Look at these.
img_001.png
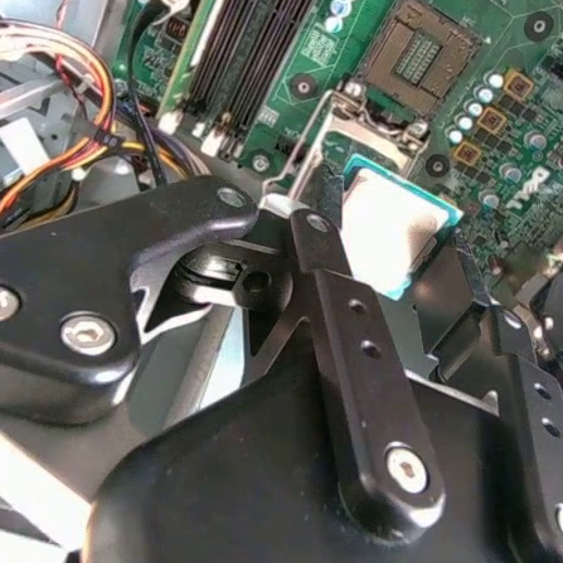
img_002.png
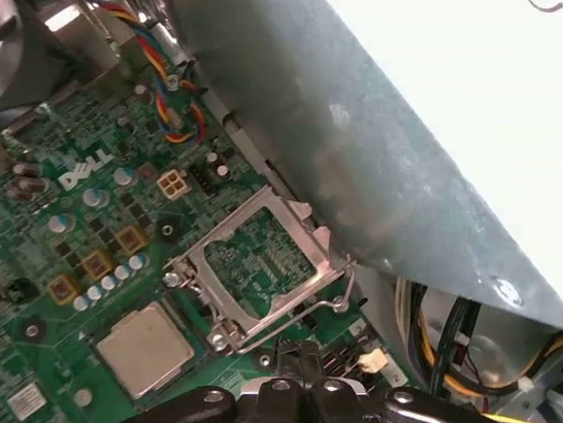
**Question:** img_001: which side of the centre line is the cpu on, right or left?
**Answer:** right

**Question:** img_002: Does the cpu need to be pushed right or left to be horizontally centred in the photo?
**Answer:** right

